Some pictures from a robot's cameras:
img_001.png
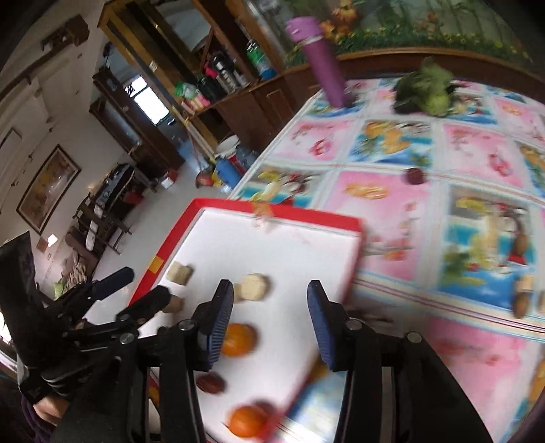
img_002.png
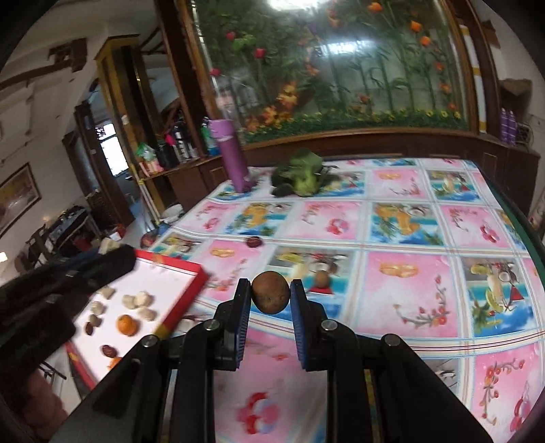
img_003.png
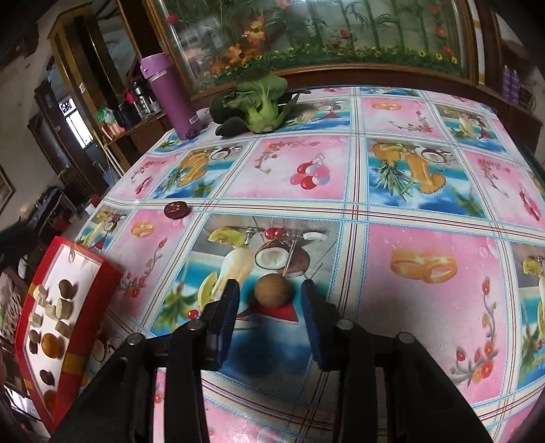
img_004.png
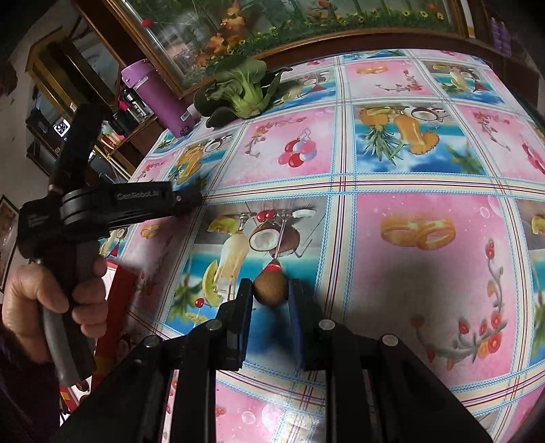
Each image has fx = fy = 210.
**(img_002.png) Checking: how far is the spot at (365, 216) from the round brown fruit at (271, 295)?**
0.291 meters

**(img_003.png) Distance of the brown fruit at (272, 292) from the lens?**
0.115 meters

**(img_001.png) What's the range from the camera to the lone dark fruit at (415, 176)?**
0.184 meters

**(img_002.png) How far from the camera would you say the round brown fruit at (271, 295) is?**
0.110 meters

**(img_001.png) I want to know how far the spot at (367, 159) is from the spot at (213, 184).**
2.049 meters

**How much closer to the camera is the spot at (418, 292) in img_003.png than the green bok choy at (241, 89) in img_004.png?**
0.145 meters

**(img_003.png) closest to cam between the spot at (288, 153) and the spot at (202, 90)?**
the spot at (288, 153)

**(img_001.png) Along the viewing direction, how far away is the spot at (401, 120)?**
0.264 meters

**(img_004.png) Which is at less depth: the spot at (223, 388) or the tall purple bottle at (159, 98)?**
the spot at (223, 388)

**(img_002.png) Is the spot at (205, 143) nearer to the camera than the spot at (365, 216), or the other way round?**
the spot at (365, 216)

